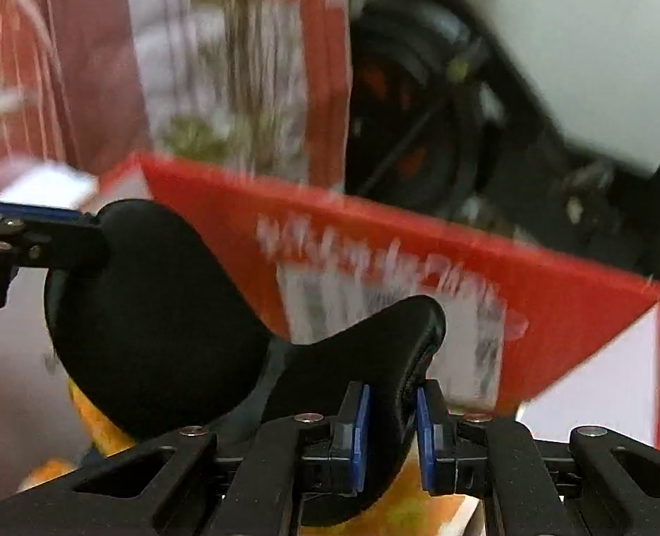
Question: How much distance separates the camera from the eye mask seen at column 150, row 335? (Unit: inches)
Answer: Depth: 7.5 in.

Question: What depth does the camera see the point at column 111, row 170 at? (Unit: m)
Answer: Around 0.681 m.

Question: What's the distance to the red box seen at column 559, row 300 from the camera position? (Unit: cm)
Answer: Roughly 22.6 cm from the viewpoint.

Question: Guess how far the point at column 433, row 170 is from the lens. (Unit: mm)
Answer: Close to 1017 mm.

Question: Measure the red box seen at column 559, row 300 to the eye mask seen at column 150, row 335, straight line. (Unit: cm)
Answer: Straight line: 17.7 cm.

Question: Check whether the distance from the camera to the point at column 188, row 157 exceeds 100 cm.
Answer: No

